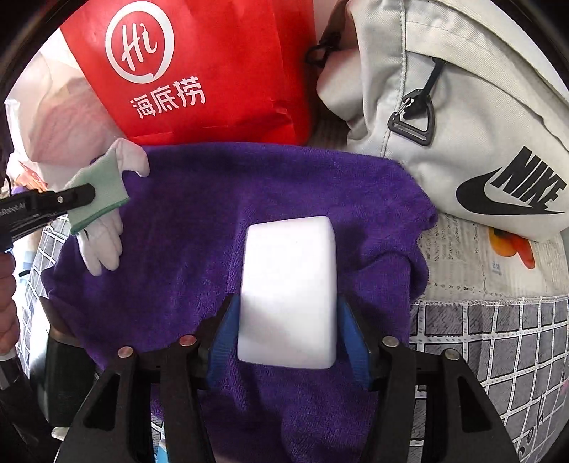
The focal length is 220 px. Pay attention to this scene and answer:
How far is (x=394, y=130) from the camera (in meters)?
0.125

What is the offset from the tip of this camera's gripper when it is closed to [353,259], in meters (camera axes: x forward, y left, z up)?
(0.003, -0.039, 0.026)

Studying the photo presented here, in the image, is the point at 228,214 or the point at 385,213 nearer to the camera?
the point at 385,213

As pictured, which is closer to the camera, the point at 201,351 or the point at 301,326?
the point at 201,351

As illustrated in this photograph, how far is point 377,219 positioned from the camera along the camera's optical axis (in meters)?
0.131

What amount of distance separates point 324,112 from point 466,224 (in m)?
0.186

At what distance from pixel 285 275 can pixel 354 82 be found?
0.480ft

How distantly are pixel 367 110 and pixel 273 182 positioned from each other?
9.6 centimetres

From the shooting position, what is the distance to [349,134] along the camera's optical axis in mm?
185

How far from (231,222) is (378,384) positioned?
0.490 feet

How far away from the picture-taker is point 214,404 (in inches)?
4.23

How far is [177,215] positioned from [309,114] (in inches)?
6.17

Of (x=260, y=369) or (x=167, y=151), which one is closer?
(x=260, y=369)

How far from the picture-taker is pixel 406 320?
9.9 cm

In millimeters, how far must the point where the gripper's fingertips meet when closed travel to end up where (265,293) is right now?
25

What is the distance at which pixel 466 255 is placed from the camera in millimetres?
141

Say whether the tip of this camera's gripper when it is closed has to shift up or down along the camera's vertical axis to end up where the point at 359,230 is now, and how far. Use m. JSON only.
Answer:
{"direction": "up", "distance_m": 0.045}

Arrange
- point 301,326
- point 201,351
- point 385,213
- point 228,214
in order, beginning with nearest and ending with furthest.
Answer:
point 201,351
point 301,326
point 385,213
point 228,214

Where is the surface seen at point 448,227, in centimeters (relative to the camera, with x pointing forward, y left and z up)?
(15.5, -14.1, 1.3)

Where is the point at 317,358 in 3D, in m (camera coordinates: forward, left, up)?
(0.091, -0.013, -0.054)

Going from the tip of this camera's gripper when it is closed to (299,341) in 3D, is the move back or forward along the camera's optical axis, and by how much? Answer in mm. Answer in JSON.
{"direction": "back", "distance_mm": 34}

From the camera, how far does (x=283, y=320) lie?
4.00 inches

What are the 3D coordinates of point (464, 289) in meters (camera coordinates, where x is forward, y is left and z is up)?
(0.128, -0.137, -0.036)

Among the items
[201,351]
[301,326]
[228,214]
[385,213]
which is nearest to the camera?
[201,351]

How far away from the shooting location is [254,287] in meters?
0.114

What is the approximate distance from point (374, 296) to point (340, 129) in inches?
7.04

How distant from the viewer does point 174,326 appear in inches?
5.47
